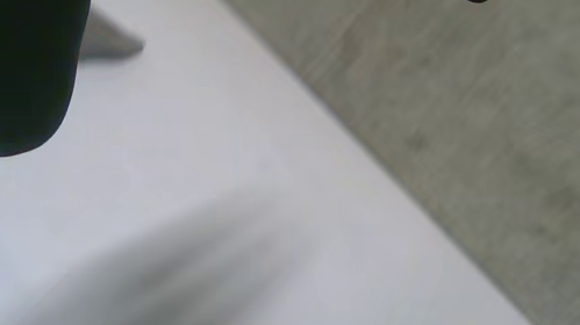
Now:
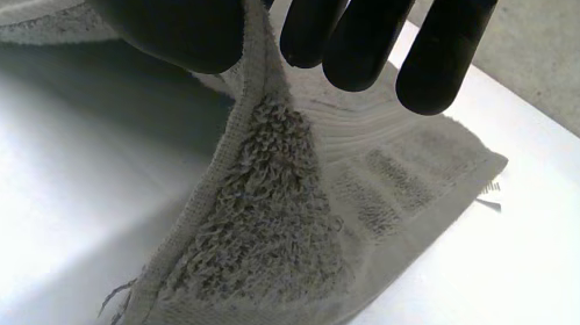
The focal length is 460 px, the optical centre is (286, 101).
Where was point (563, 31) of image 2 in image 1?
[513, 208]
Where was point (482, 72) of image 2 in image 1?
[437, 227]
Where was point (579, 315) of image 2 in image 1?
out of view
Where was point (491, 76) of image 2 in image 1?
[444, 231]
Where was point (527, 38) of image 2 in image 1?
[481, 206]
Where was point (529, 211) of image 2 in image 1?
out of view
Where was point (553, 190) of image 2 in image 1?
out of view
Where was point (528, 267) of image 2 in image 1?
out of view
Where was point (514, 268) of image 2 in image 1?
out of view
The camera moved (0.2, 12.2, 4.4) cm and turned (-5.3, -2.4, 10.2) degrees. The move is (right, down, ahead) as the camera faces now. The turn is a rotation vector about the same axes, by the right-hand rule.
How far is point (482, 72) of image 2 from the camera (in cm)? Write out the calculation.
Match in image 1: (437, 227)
Lens distortion: small
With the camera's turn undone = (437, 227) rotated by (5.3, 2.4, -10.2) degrees = (472, 154)
Parallax in y = 154 - 72 = 82 px
Pixels from centre = 154 - 101 = 53 px
Depth = (focal length * move down - pixels from centre * move ahead) / parallax = (460 * 12.2 - 53 * 4.4) / 82 = (5612 - 233.2) / 82 = 5378.8 / 82 = 65.6 cm
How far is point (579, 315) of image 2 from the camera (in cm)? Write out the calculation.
Match in image 1: out of view, so can't triangulate
Depth by eye ~ 31.1 cm
